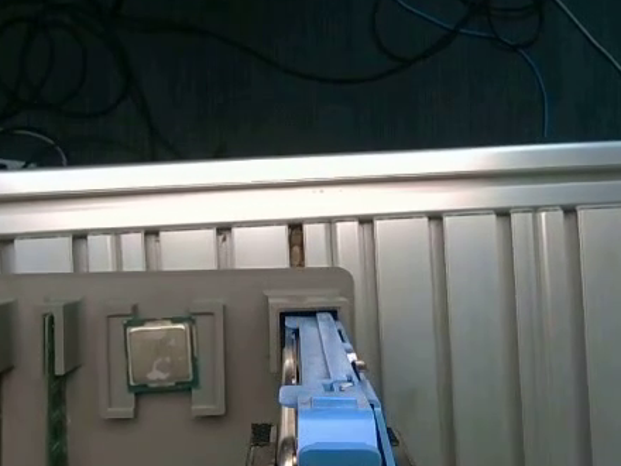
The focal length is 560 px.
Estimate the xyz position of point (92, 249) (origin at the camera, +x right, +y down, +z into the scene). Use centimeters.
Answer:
(-12.0, 0.9, 30.4)

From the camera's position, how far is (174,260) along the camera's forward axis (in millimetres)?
306

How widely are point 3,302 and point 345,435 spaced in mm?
235

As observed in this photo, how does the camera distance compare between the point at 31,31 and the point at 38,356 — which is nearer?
the point at 38,356

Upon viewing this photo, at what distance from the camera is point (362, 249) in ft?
1.037

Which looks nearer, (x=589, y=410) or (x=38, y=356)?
(x=38, y=356)

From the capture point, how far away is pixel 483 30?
119.4 centimetres

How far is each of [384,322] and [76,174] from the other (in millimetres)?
189

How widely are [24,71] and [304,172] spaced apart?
1.043m

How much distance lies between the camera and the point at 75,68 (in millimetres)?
1130

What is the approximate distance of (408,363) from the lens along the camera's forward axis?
1.034ft

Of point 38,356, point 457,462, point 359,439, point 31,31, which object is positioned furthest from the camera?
point 31,31

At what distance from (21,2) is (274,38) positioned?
52.7cm

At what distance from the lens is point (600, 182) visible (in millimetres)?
326

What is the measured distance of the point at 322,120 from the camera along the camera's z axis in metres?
1.164

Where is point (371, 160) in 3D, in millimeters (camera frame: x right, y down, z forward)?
(34, -41, 316)

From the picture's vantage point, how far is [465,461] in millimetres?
316

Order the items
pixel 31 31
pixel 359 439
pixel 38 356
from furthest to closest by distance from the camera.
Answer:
pixel 31 31 > pixel 38 356 > pixel 359 439

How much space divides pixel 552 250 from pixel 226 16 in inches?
39.21

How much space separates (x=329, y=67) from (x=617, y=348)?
0.948 meters

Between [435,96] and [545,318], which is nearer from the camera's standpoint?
[545,318]

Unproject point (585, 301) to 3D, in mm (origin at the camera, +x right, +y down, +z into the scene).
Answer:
(158, 39, 324)

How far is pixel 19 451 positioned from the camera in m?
0.288
